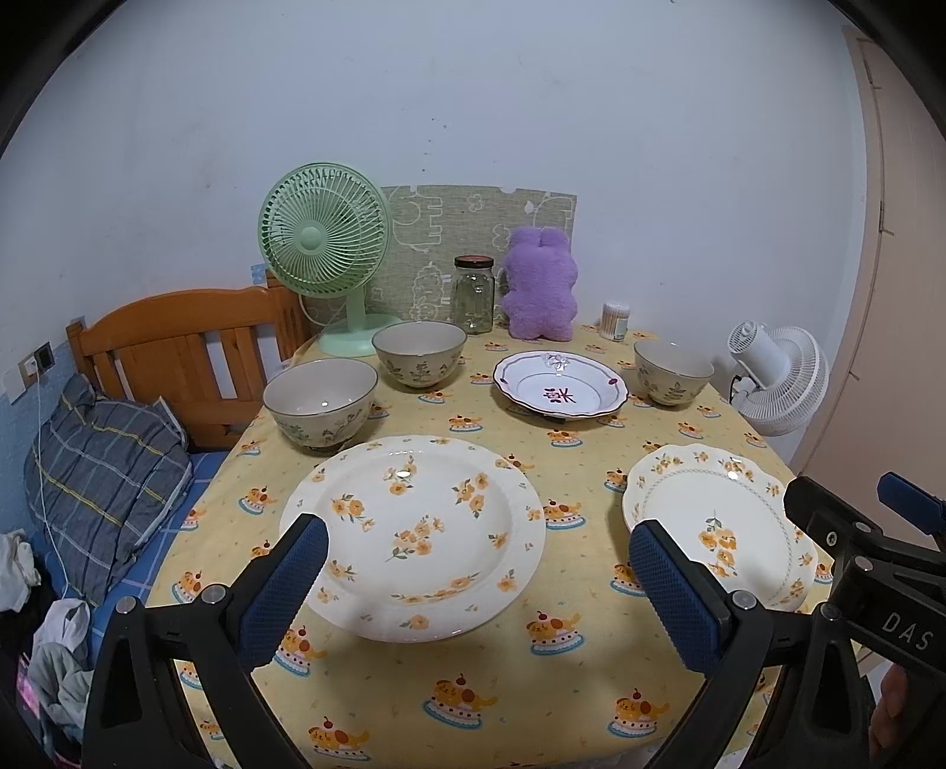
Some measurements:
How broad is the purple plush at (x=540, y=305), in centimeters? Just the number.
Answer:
12
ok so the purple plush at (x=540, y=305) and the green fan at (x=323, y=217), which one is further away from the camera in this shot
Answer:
purple plush
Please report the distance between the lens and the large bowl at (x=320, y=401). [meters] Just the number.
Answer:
0.40
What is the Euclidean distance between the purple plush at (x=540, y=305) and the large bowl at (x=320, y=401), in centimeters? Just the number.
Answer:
41
